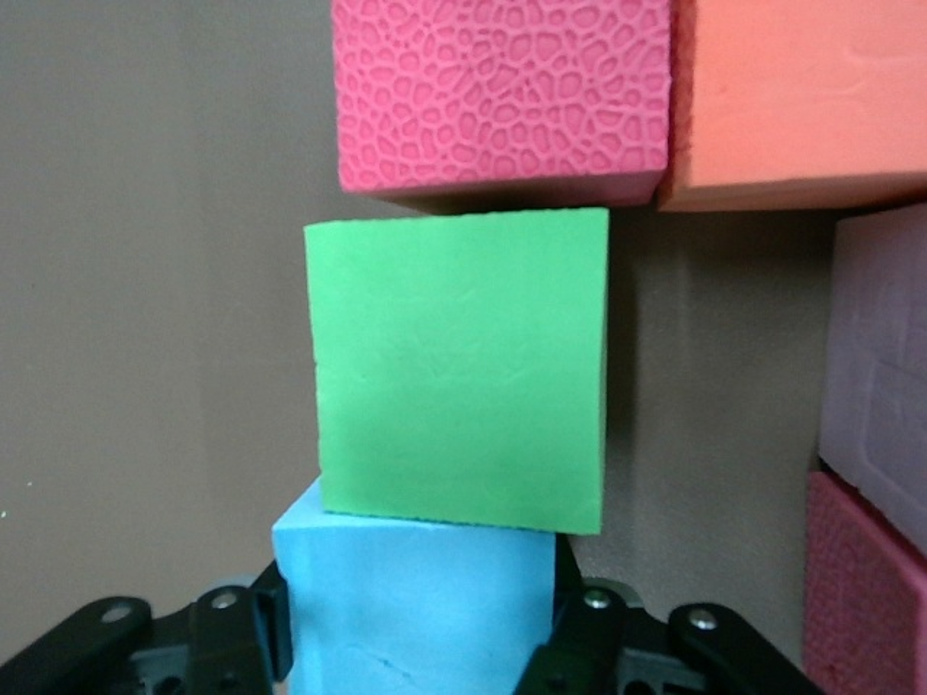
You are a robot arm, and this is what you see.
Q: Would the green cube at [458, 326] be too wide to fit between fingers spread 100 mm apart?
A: nope
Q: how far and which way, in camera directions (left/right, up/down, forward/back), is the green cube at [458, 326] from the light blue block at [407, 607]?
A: 11 mm right, 59 mm up, 11 mm back
